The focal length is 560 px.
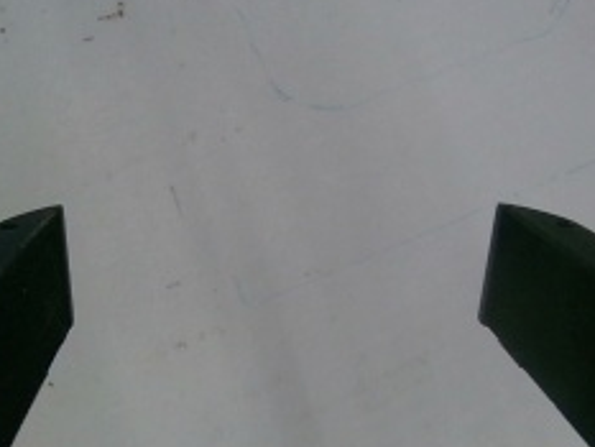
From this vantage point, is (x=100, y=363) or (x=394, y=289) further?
(x=394, y=289)

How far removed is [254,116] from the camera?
269 mm

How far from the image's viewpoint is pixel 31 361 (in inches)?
3.11

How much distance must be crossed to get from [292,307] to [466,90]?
142 millimetres

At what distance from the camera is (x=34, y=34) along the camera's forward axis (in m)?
0.251

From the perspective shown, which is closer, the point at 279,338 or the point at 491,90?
the point at 279,338

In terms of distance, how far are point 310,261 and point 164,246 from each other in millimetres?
69

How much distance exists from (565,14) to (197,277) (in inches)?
9.36

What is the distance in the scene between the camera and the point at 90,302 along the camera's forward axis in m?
0.244

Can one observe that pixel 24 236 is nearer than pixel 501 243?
Yes

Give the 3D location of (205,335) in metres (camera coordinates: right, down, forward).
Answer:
(-0.043, 0.052, 0.253)

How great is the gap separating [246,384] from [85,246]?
97 mm

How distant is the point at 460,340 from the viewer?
278 millimetres

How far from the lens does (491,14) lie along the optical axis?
301mm

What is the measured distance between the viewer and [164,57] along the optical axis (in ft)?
0.862

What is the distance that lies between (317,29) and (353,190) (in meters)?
0.084

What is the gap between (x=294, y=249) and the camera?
0.266 m

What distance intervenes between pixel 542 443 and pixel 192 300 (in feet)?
0.586

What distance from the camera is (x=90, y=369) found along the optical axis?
0.793ft

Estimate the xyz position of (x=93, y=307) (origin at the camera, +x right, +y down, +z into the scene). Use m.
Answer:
(-0.093, 0.039, 0.244)

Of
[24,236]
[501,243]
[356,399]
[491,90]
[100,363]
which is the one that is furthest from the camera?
[491,90]

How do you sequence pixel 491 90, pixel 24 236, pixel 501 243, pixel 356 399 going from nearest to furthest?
pixel 24 236, pixel 501 243, pixel 356 399, pixel 491 90

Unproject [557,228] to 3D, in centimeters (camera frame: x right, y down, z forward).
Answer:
(4.0, 0.1, 9.2)
